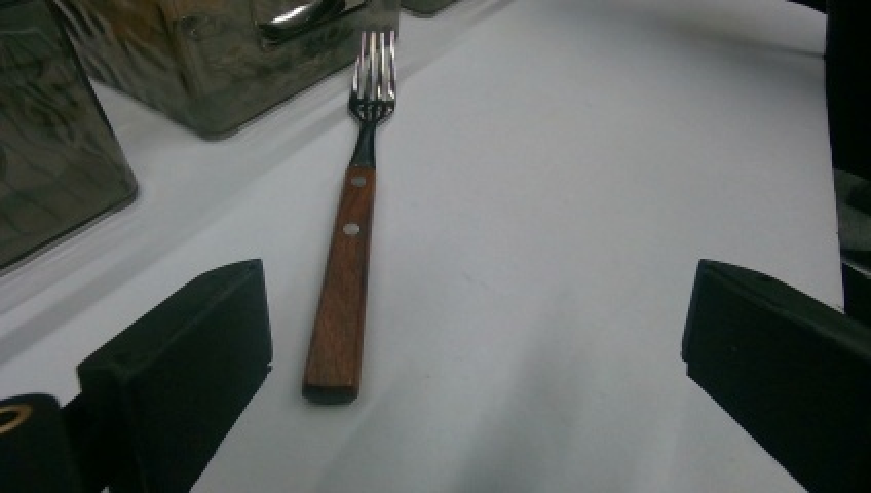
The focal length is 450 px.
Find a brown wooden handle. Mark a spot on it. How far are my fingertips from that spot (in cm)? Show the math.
Where the fingertips would meet: at (473, 276), depth ≈ 11.4 cm
Brown wooden handle: at (331, 381), depth ≈ 12.6 cm
Forward = object depth - fingertip depth = 12.6 - 11.4 = 1.2 cm
Right of the fingertips ≈ -3.9 cm
Down from the fingertips ≈ 3.0 cm
Distance = √(forward² + right² + down²) = √(1.2² + (-3.9)² + 3.0²) = 5.1 cm
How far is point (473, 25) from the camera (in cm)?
32.3
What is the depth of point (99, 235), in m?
0.162
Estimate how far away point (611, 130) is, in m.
0.248
